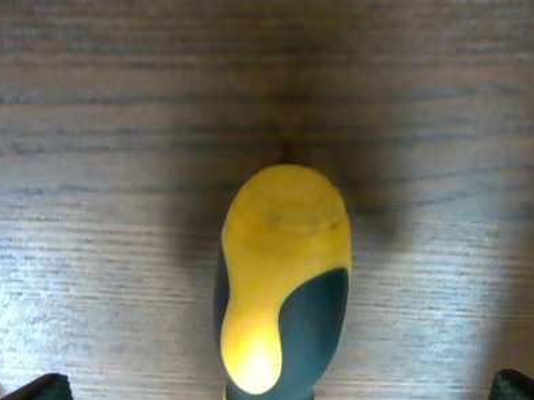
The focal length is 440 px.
Lateral offset, tool tip to the screwdriver at (284,268)? Tell me briefly.
Approximately 0.1 cm right.
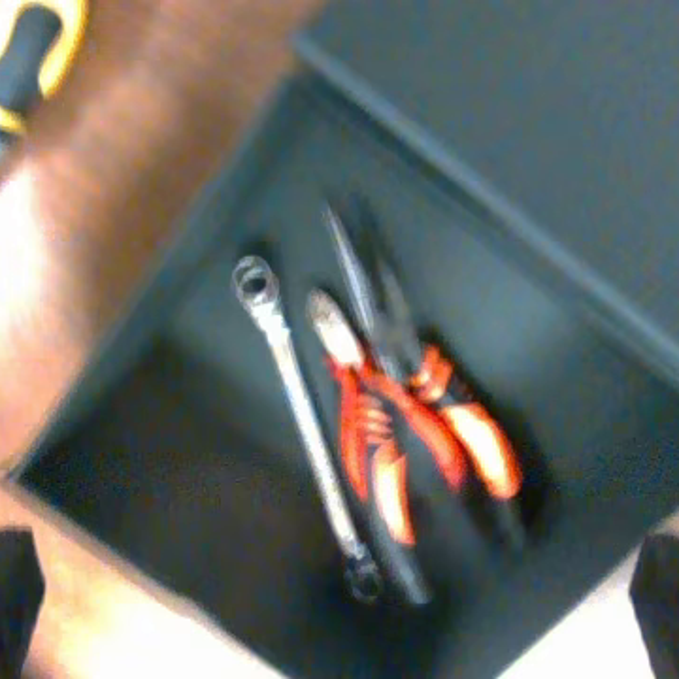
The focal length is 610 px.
Lateral offset, tool tip to the handle at (33,29)? Tell me briefly.
Approximately 11.8 cm left.
